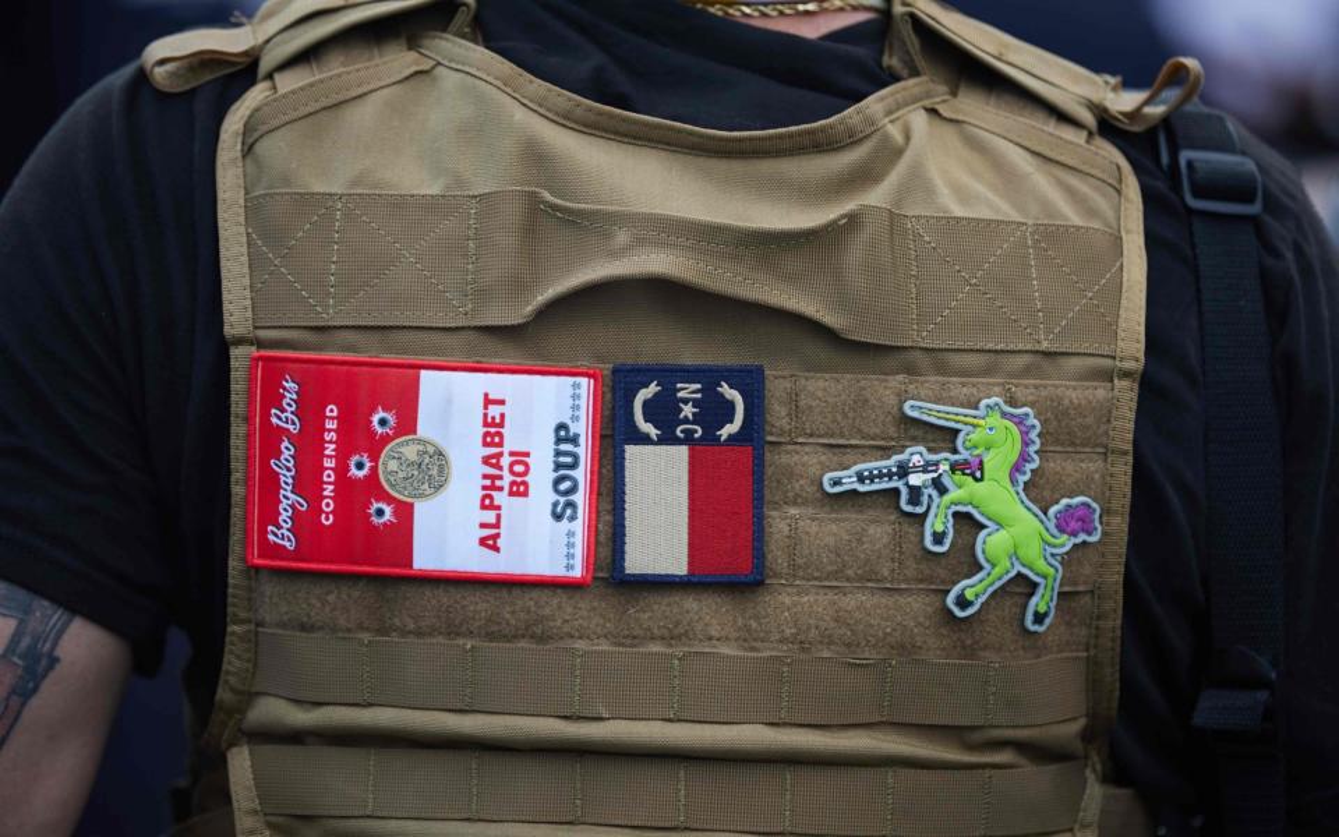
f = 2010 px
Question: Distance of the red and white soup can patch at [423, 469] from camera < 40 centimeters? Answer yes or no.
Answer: No

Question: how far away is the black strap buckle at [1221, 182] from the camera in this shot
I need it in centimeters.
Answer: 74.3

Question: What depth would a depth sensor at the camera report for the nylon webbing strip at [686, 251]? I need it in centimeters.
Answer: 68.5

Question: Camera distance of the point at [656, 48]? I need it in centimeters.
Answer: 72.9

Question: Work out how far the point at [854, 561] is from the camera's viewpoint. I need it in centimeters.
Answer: 69.0

